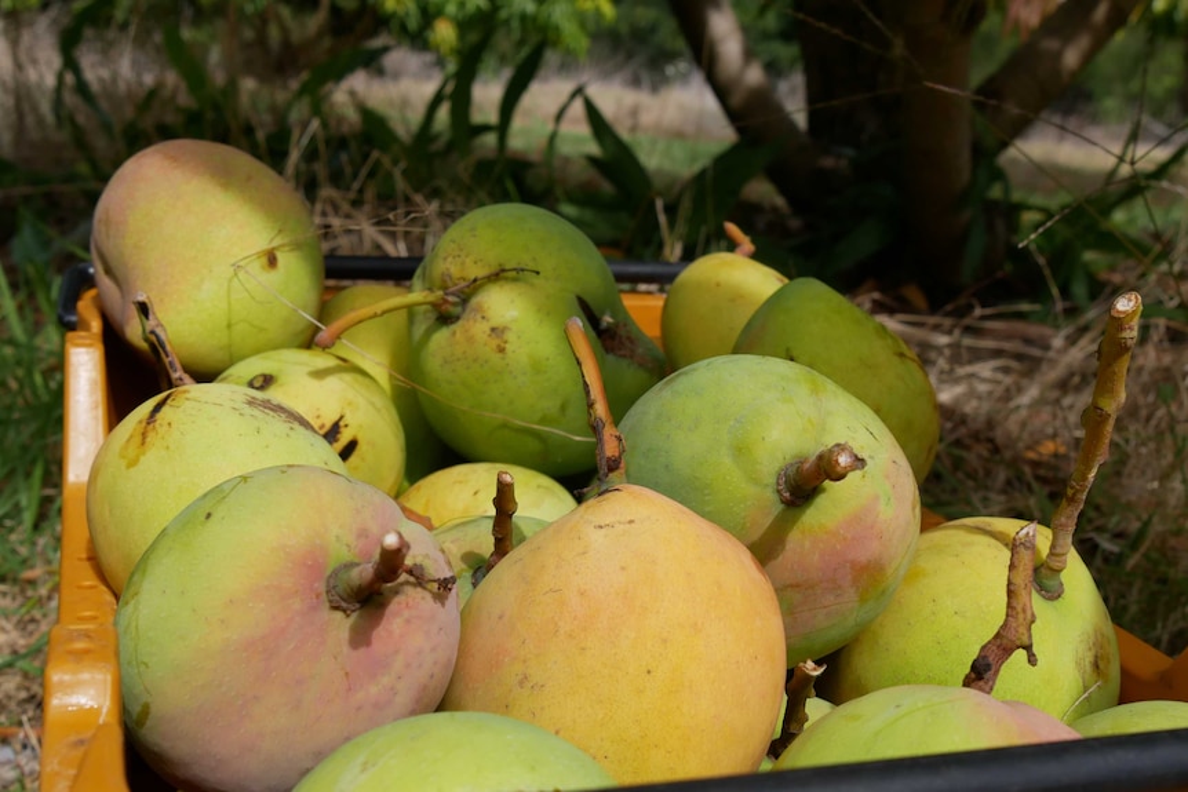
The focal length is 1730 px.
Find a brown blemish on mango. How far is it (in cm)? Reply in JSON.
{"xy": [145, 430], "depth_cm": 59.5}
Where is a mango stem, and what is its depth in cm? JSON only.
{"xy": [1093, 435], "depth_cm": 51.6}
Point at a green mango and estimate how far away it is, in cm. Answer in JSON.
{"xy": [743, 470], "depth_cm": 54.7}
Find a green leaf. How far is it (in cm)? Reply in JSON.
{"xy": [618, 160], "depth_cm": 153.5}
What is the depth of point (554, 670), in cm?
48.7
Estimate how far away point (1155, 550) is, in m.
0.975
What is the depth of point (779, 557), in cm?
54.8
